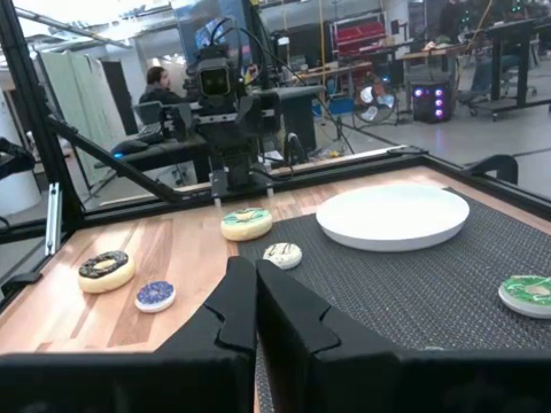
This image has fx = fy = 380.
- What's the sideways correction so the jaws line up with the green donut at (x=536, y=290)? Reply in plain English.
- The arm's lateral step to align the jaws with the green donut at (x=536, y=290) is 26.1cm right.
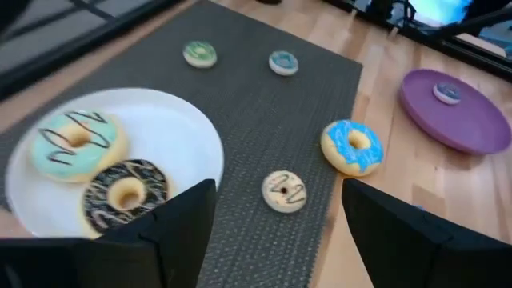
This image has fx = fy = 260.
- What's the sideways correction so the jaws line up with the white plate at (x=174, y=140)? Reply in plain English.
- The arm's lateral step to align the jaws with the white plate at (x=174, y=140) is 10.7cm left.
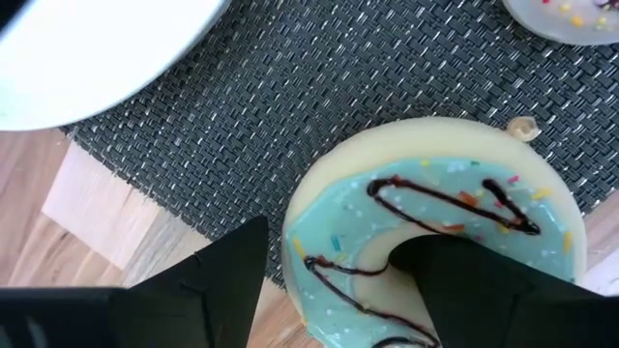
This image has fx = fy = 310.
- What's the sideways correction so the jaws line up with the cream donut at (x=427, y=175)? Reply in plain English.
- The arm's lateral step to align the jaws with the cream donut at (x=427, y=175) is 1.8cm right.
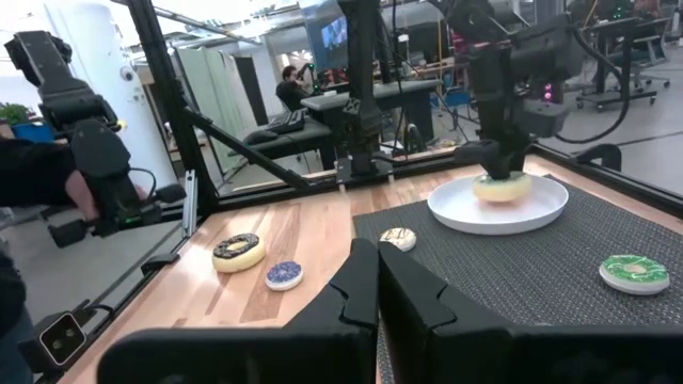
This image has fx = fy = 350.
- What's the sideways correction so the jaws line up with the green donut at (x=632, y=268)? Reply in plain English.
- The arm's lateral step to align the jaws with the green donut at (x=632, y=268) is 25.8cm right.
